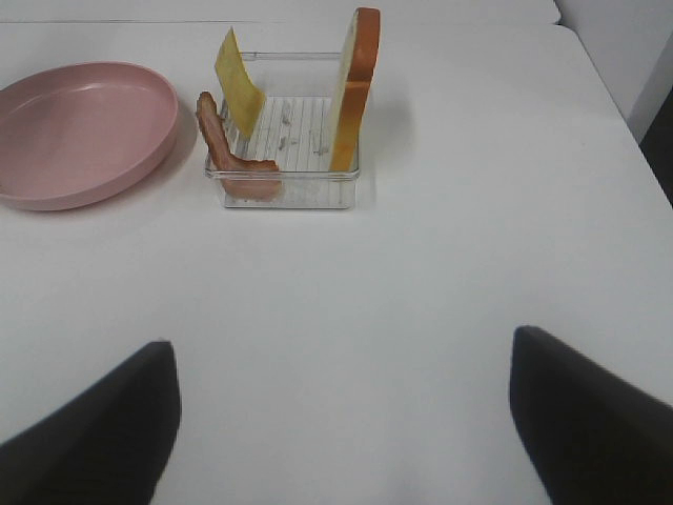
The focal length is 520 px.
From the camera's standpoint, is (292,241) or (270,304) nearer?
(270,304)

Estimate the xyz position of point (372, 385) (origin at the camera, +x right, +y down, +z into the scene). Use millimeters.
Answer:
(25, 106, 367)

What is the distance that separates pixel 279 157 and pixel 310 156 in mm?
31

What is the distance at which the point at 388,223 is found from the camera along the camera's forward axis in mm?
466

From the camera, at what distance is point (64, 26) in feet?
2.254

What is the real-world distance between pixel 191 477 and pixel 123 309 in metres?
0.144

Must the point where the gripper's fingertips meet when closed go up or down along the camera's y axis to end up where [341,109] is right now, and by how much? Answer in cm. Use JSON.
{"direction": "up", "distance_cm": 13.5}

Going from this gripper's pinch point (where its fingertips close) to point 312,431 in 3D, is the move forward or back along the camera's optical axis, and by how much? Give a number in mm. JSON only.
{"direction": "forward", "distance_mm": 227}

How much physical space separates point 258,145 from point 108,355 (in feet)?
0.813

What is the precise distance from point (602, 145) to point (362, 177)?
0.244m

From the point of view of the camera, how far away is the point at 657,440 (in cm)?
7.3

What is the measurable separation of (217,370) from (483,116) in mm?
378

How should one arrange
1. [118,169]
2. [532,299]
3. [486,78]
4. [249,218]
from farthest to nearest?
[486,78]
[118,169]
[249,218]
[532,299]

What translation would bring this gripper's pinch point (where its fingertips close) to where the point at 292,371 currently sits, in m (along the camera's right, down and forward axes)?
(-0.032, 0.068, 0.255)

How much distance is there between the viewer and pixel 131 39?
2.189 feet

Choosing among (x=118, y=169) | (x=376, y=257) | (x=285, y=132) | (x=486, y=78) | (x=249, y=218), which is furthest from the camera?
(x=486, y=78)

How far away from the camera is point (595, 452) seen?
0.087 m

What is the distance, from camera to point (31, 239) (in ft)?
1.505

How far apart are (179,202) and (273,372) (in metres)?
0.197

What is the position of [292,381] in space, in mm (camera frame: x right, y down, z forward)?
(-31, 104, 371)

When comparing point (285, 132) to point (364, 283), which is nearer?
point (364, 283)

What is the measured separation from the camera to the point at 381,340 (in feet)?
1.280

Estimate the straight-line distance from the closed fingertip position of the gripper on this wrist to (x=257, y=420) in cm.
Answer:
25.6

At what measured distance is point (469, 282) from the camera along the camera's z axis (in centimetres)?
42.4

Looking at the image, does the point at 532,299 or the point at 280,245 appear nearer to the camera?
the point at 532,299

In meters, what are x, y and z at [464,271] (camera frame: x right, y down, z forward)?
(0.104, 0.032, 0.431)

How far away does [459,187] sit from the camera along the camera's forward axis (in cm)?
49.5
